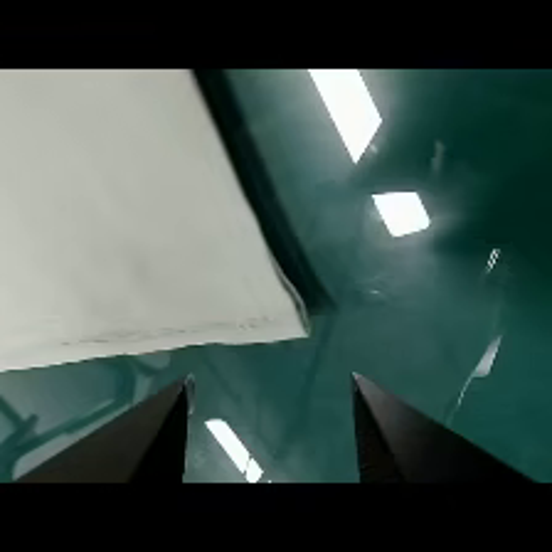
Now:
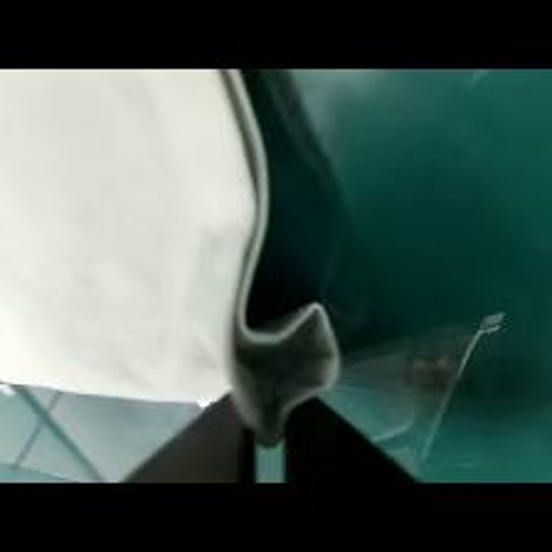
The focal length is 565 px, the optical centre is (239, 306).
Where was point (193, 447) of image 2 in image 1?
on the gripper
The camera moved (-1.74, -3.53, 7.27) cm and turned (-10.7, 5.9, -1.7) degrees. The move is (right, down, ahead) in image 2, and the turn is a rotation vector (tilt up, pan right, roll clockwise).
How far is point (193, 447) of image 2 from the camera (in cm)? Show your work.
In image 1: it moves with the camera, so can't triangulate
Depth by eye ≈ 11.7 cm
